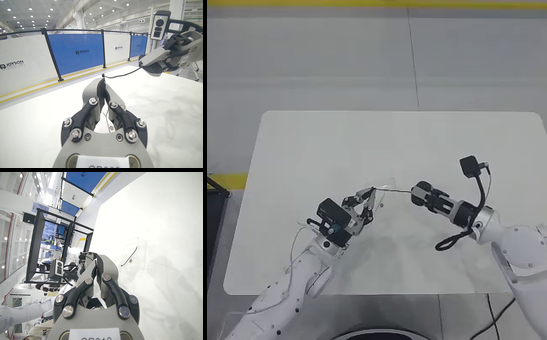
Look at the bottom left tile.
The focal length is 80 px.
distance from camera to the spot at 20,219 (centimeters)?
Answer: It's about 324.2 centimeters away.
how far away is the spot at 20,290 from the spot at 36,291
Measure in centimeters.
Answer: Around 63.4 centimeters, point to point.
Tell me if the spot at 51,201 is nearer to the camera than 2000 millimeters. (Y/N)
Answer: N
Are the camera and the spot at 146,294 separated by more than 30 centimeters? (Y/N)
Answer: N
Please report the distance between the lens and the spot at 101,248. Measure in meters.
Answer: I'd say 0.475 meters.
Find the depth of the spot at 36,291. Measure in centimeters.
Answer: That's 342.0 centimeters.
